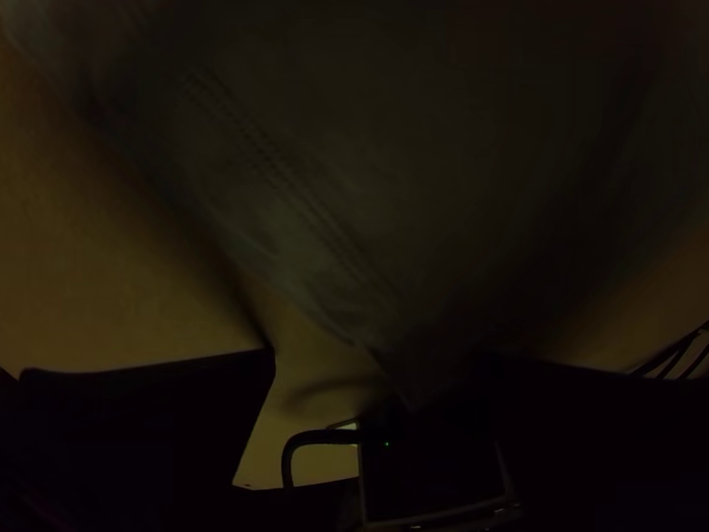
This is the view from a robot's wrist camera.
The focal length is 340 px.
* **camera-nearest of the surface at x=417, y=110 and the surface at x=521, y=275:** The surface at x=417, y=110
* **deeper of the surface at x=458, y=259 and the surface at x=331, y=133:** The surface at x=458, y=259
* **viewer distance to the surface at x=637, y=289:** 10.0 cm
* **the surface at x=89, y=211 z-depth:** 7.1 cm
